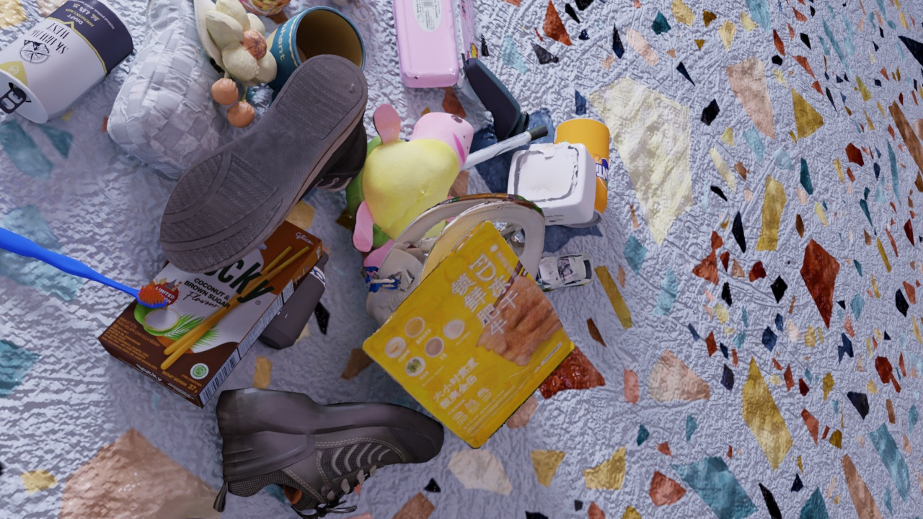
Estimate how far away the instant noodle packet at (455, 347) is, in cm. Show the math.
Opposite edges: (416, 398), (534, 279)
Real size ≈ 16.7 cm
Size in pixels = √((534 − 416)² + (398 − 279)²) = 168 px
Focal length ≈ 660 px
Depth = focal length × real size / size in pixels = 660 × 16.7 / 168 = 65.6 cm
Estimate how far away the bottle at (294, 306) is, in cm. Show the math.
Opposite edges: (328, 255), (263, 344)
Real size ≈ 11.1 cm
Size in pixels = √((328 − 263)² + (344 − 255)²) = 110 px
Depth = focal length × real size / size in pixels = 660 × 11.1 / 110 = 66.6 cm
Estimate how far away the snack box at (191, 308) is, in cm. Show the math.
Opposite edges: (286, 221), (159, 383)
Real size ≈ 19.1 cm
Size in pixels = √((286 − 159)² + (383 − 221)²) = 206 px
Depth = focal length × real size / size in pixels = 660 × 19.1 / 206 = 61.2 cm
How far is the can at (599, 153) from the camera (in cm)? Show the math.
Opposite edges: (582, 118), (582, 227)
Real size ≈ 15.5 cm
Size in pixels = 227 − 118 = 109 px
Depth = focal length × real size / size in pixels = 660 × 15.5 / 109 = 93.9 cm
